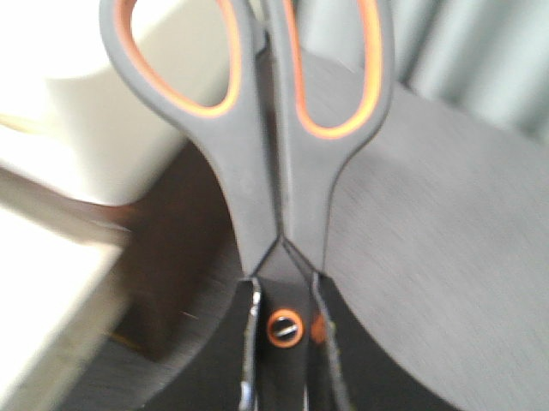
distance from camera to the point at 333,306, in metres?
Approximately 0.099 m.

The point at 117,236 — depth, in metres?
0.224 m.

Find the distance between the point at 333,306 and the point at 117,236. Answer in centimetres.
About 16.0 cm apart.

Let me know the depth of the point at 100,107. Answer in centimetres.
Roughly 17.7 cm from the viewpoint.

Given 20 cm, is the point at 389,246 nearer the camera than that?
no

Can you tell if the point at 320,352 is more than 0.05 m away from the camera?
yes

